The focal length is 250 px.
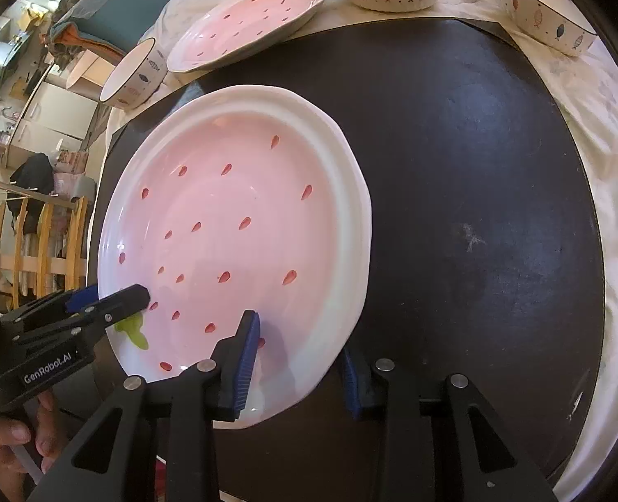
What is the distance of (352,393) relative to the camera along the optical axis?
72 mm

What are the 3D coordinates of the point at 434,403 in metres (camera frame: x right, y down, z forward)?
(0.041, 0.048, 0.063)

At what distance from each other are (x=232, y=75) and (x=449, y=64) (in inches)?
7.32

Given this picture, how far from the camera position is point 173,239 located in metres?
0.157

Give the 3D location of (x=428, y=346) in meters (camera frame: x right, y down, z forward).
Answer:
(0.060, 0.047, 0.110)

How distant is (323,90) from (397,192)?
0.091 m

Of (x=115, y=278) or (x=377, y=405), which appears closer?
(x=377, y=405)

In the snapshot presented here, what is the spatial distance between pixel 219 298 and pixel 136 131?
0.258 metres

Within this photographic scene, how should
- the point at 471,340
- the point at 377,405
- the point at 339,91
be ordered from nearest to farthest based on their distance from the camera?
the point at 377,405
the point at 471,340
the point at 339,91

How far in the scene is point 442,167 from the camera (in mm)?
119

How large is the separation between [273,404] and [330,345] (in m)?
0.037

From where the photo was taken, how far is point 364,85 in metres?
0.141

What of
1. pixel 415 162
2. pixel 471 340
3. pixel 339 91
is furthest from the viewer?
pixel 339 91

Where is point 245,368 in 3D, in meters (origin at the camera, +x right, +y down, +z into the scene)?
(-0.022, 0.042, 0.081)

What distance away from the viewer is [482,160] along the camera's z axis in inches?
4.35

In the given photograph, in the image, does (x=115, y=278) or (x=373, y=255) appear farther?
(x=115, y=278)

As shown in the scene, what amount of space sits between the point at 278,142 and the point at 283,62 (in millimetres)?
110

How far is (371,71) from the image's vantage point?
5.53 inches

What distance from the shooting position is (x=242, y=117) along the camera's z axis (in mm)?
127

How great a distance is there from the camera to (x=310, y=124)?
4.05 inches

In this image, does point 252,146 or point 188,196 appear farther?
point 188,196

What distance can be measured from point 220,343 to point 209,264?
0.064m

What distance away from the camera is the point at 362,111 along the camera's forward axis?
13.9 centimetres
